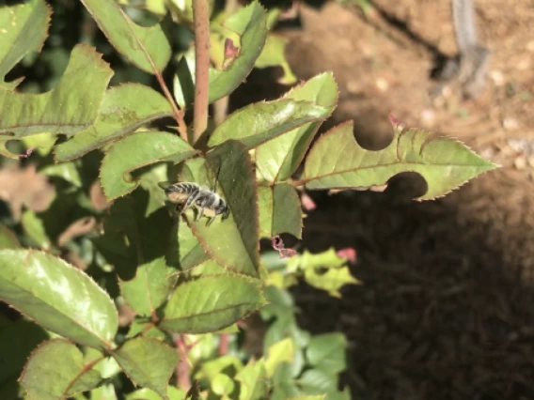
### camera to the flying bee at 196,199 distance pls
[A] 0.18 m
[B] 0.08 m
[C] 0.12 m
[A] 0.18 m

### Using depth, how far is point 153,140 from the flying bee at 196,199 in meters? A rough figure will do.
0.02 m.

### what is distance of point 153,140 to the camera
[A] 0.07 m
[B] 0.33 m
[C] 0.11 m
[D] 0.19 m
[D] 0.19 m

